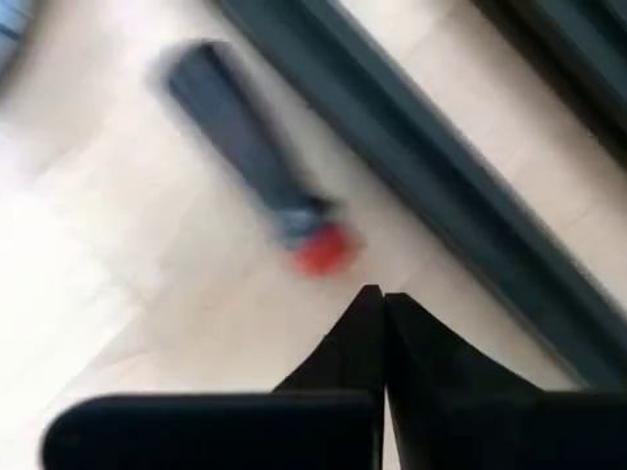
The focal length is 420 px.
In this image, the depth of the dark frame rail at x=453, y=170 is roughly 10 cm.
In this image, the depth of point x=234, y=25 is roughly 12 cm.
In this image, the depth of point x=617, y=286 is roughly 12 cm.
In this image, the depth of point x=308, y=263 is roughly 12 cm.
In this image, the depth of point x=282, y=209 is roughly 11 cm.
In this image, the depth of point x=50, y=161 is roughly 12 cm.
